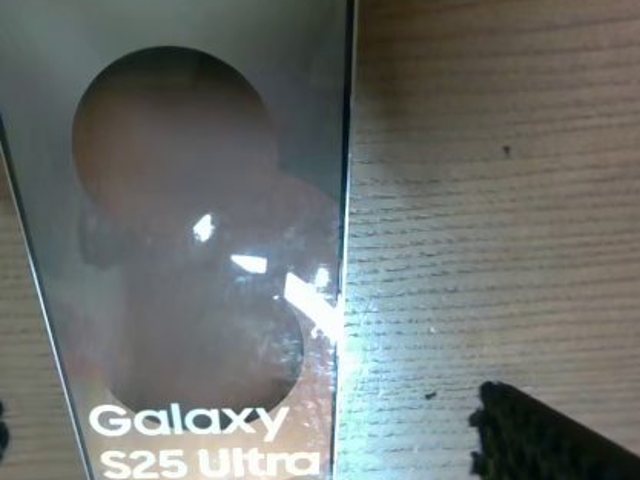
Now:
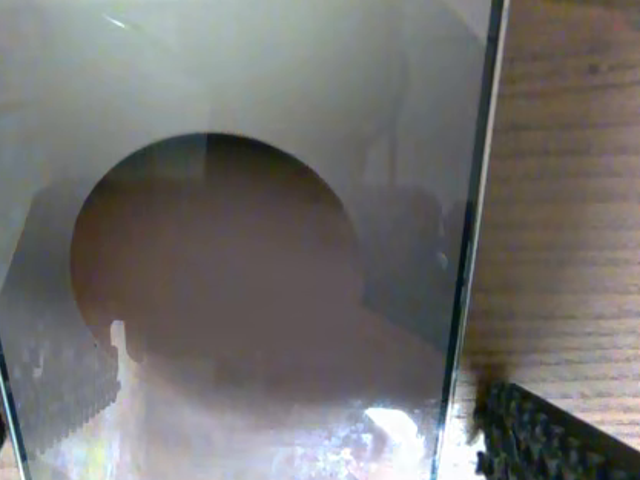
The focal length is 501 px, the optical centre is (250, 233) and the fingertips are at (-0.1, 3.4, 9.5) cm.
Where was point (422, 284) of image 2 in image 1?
[320, 154]
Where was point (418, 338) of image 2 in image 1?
[319, 190]
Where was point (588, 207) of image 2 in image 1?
[440, 98]
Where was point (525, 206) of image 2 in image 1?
[396, 98]
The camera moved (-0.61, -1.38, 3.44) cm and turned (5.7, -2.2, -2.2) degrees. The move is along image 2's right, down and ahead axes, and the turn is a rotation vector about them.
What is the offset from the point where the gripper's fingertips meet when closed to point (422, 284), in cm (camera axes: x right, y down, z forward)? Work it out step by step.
Match in image 1: (320, 154)
Lens distortion: small
Without the rotation = (320, 154) rotated by (-5.7, 2.2, 2.2) degrees = (341, 207)
Parallax in x = 341 - 422 = -81 px
Pixels from centre = 341 - 250 = 91 px
Depth = (focal length * move right - pixels from centre * move ahead) / parallax = (501 * (-0.61) - 91 * 3.44) / (-81) = (-305.61 - 313.04) / (-81) = -618.65 / (-81) = 7.6 cm
Right of the camera = (x - centre x) * depth / focal length = (422 - 250) * 7.6 / 501 = 2.6 cm
Down from the camera = (y - centre y) * depth / focal length = (284 - 233) * 7.6 / 501 = 0.8 cm
Offset = (right, down, depth) - fingertips = (2.6, 0.8, 7.6) - (-0.1, 3.4, 9.5) = (2.7, -2.6, -1.9) cm
Would the fingertips close on that exact spot? no
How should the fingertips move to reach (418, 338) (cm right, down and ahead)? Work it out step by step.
Match in image 1: (319, 190)
Lens distortion: small
Without the rotation = (319, 190) rotated by (-5.7, 2.2, 2.2) degrees = (339, 243)
Parallax in y = 243 - 338 = -95 px
Pixels from centre = 243 - 233 = 10 px
Depth = (focal length * move down - pixels from centre * move ahead) / parallax = (501 * (-1.38) - 10 * 3.44) / (-95) = (-691.38 - 34.4) / (-95) = -725.78 / (-95) = 7.6 cm
Right of the camera = (x - centre x) * depth / focal length = (418 - 250) * 7.6 / 501 = 2.5 cm
Down from the camera = (y - centre y) * depth / focal length = (338 - 233) * 7.6 / 501 = 1.6 cm
Offset = (right, down, depth) - fingertips = (2.5, 1.6, 7.6) - (-0.1, 3.4, 9.5) = (2.6, -1.8, -1.9) cm
Would the fingertips close on that exact spot? no
